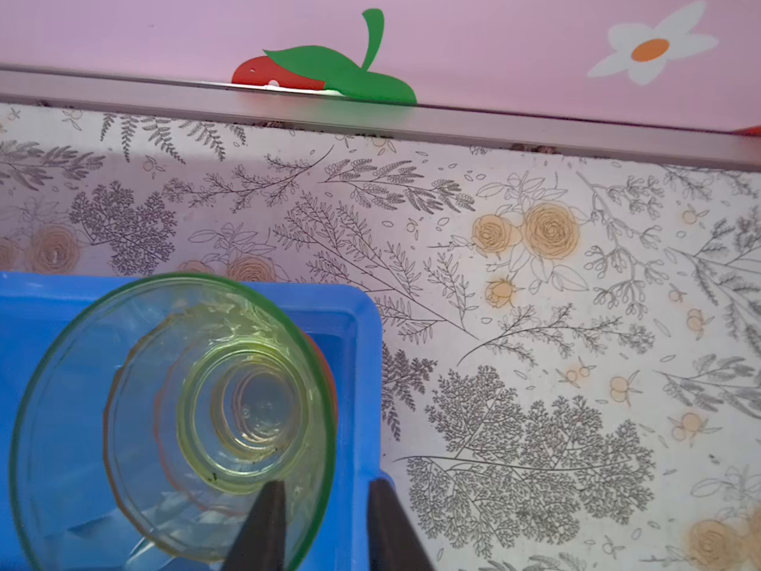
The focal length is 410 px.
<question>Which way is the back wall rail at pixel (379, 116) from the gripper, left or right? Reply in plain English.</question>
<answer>For the back wall rail at pixel (379, 116), it's right.</answer>
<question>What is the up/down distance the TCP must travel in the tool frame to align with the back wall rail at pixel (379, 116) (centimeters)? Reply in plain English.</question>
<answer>Just 4.7 cm up.</answer>
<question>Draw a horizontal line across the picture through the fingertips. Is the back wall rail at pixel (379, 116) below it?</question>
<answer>No.</answer>
